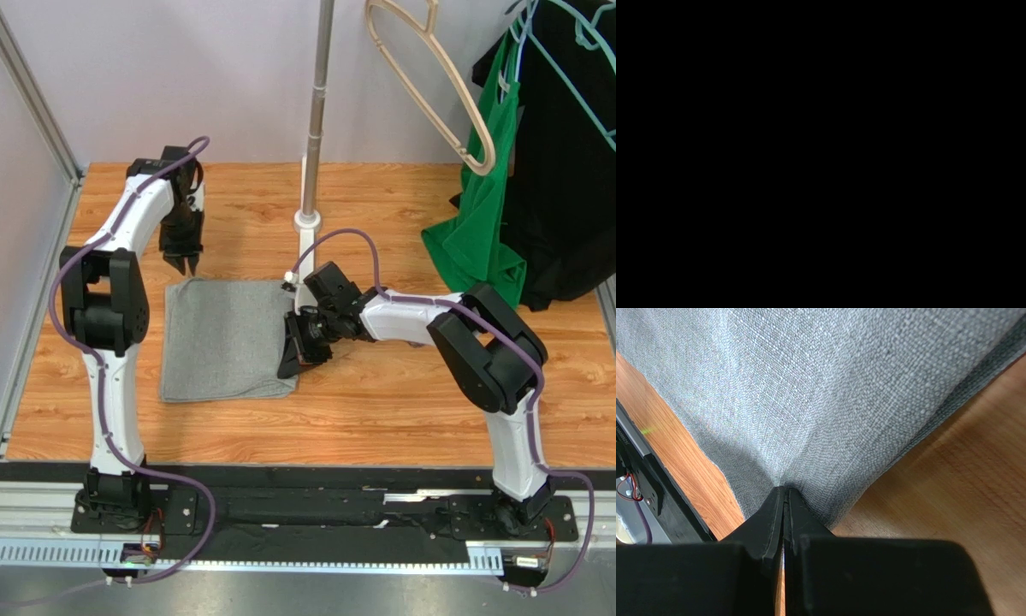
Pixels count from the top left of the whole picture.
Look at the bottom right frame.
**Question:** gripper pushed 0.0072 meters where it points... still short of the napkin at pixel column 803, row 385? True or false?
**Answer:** True.

